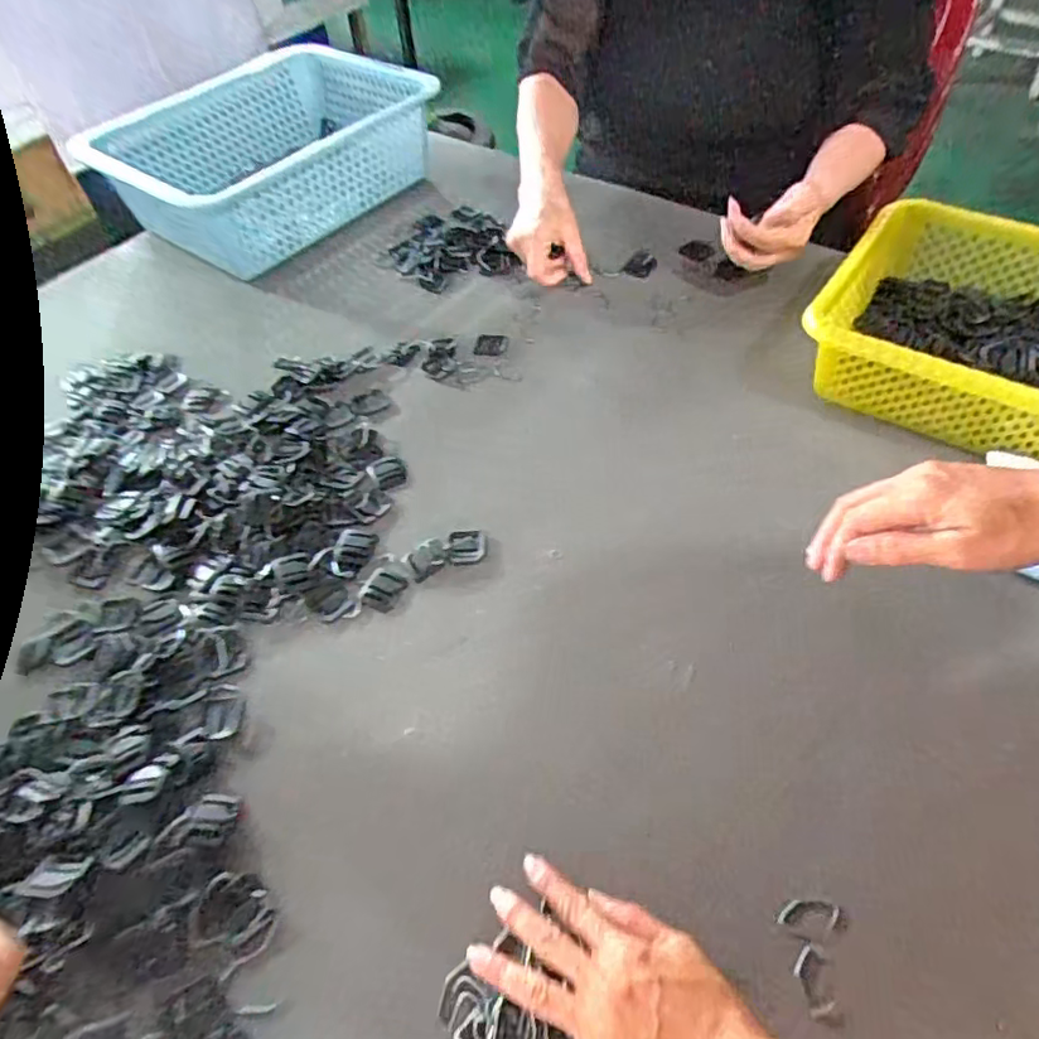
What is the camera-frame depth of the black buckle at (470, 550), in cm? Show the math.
Opposite edges: (445, 548), (489, 548)
Physical size across the line of sight ≈ 3.5 cm
Apparent size = 489 - 445 = 44 px
Focal length ≈ 720 px
Depth = focal length * physical size / apparent size = 720 * 3.5 / 44 = 57.3 cm
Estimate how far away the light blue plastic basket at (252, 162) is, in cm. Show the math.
Opposite edges: (132, 213), (439, 82)
Physical size across the line of sight ≈ 43.6 cm
Apparent size = sqrt((439 - 132)^2 + (213 - 82)^2) = 334 px
Depth = focal length * physical size / apparent size = 720 * 43.6 / 334 = 94.0 cm
